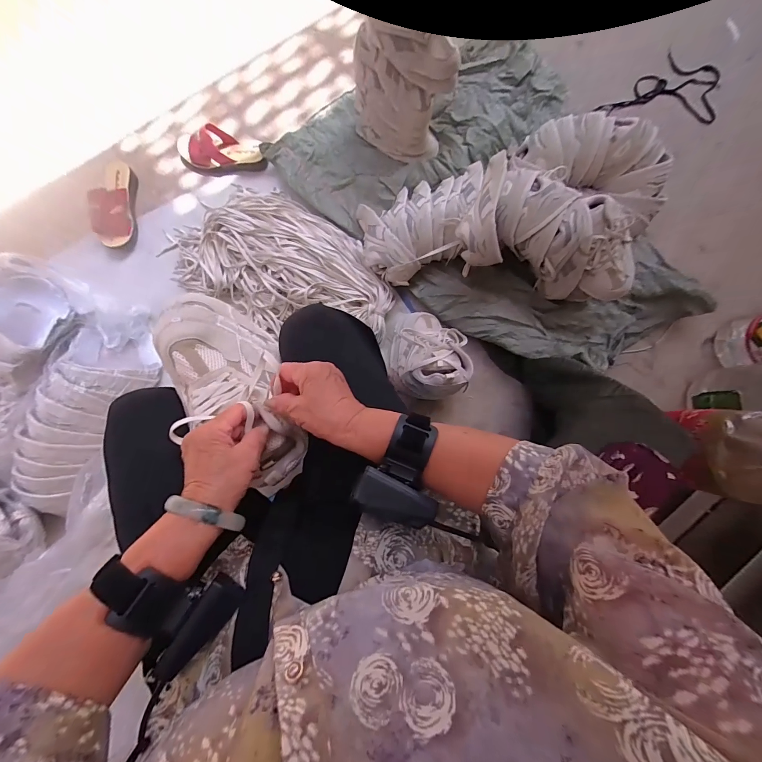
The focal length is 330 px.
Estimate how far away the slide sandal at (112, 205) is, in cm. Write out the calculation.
Opposite edges: (113, 162), (110, 249)
True size ≈ 21.3 cm
Size in pixels = √((113 - 110)² + (249 - 162)²) = 87 px
Distance from the camera = focal length × true size / size in pixels = 330 × 21.3 / 87 = 80.8 cm
